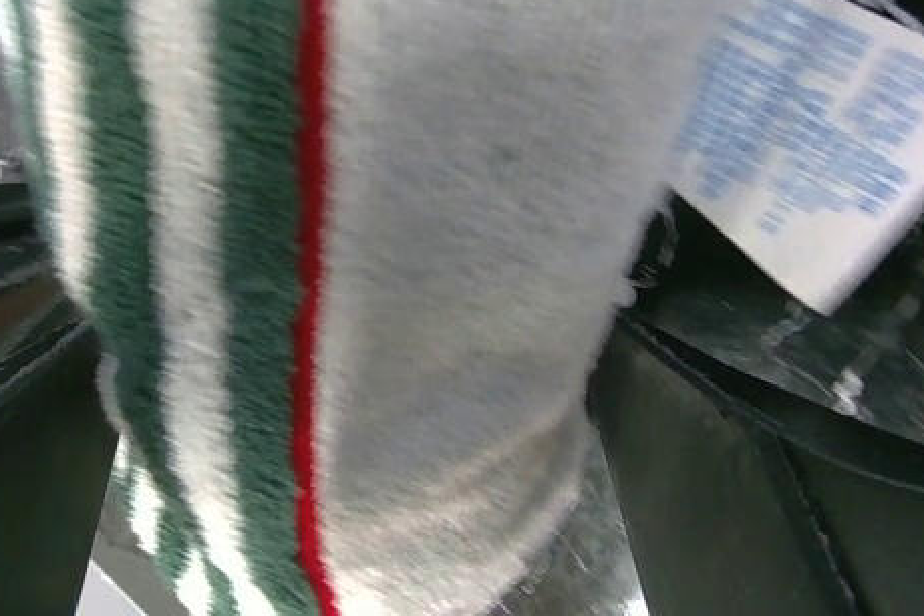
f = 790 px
To get to the white care tag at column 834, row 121 in this view, which way must the striped towel at column 347, row 3 slide, left or right?
=> right
When the white care tag is the comparison point, does the striped towel at column 347, row 3 sit closer to the camera or farther from it?
=> closer
